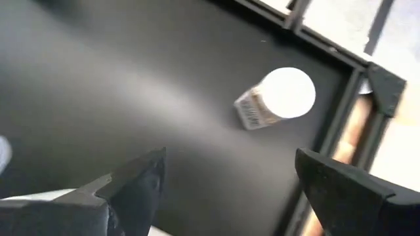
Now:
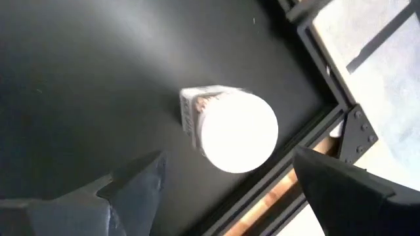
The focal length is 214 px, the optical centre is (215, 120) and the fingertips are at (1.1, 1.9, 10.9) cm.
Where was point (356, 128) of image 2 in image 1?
[381, 80]
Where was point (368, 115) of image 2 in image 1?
[385, 66]
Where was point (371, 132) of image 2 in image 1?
[396, 78]
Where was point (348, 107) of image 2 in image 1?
[364, 68]
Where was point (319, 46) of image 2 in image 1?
[317, 36]
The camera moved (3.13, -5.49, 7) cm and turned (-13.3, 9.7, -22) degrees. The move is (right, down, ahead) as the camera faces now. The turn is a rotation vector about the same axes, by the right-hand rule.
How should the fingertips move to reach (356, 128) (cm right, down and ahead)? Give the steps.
Same point in image 1: (381, 80)
Lens distortion: small
With the camera's turn undone = (381, 80) rotated by (13.3, -9.7, 22) degrees = (346, 90)
Shift in y = 90 - 128 = -38 px
Pixels from centre = 90 - 120 = -30 px
Depth = (focal length × move down - pixels from centre × move ahead) / shift = (214 × (-5.49) - (-30) × 7) / (-38) = (-1174.86 - (-210)) / (-38) = -964.86 / (-38) = 25.4 cm
Right of the camera ≈ 17.0 cm
Down from the camera ≈ 1.0 cm
From the fingertips = (right, down, depth) - fingertips = (17.0, 1.0, 25.4) - (1.1, 1.9, 10.9) = (15.9, -0.9, 14.5) cm
If I closed now, would that point be between the fingertips? no
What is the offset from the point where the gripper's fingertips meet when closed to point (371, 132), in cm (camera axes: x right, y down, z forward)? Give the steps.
Same point in image 1: (396, 78)
Lens distortion: small
With the camera's turn undone = (396, 78) rotated by (13.3, -9.7, 22) degrees = (357, 93)
Shift in y = 93 - 132 = -39 px
Pixels from centre = 93 - 120 = -27 px
Depth = (focal length × move down - pixels from centre × move ahead) / shift = (214 × (-5.49) - (-27) × 7) / (-39) = (-1174.86 - (-189)) / (-39) = -985.86 / (-39) = 25.3 cm
Right of the camera ≈ 18.7 cm
Down from the camera ≈ 1.4 cm
From the fingertips = (right, down, depth) - fingertips = (18.7, 1.4, 25.3) - (1.1, 1.9, 10.9) = (17.6, -0.5, 14.4) cm
If I closed now, would that point be between the fingertips? no
